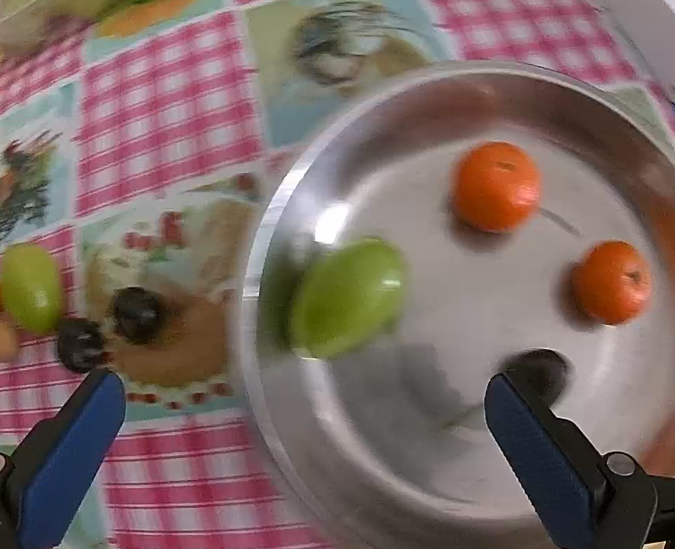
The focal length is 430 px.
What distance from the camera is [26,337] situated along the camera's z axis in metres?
0.206

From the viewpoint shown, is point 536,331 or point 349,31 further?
point 349,31

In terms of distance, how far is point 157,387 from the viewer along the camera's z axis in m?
0.193

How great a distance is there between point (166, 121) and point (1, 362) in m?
0.179

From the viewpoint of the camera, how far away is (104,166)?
8.90 inches

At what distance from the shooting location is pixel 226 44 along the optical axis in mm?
236

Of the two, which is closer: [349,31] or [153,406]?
[153,406]

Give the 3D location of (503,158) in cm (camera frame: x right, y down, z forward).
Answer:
(7.0, -4.7, 16.5)

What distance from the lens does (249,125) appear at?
220 millimetres

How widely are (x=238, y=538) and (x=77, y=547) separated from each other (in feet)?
0.338

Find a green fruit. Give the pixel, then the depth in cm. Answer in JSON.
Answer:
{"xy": [348, 307], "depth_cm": 16.2}

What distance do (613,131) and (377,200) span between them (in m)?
0.128

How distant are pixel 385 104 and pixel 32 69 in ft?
0.980

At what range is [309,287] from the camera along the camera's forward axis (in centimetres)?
16.8

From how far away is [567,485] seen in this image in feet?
0.221

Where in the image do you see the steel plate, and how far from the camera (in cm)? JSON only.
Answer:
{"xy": [486, 532], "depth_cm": 15.4}

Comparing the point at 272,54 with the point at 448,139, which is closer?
the point at 448,139

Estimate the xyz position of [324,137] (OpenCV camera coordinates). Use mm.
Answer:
(-5, -59, 177)

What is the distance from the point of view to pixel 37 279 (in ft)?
0.604
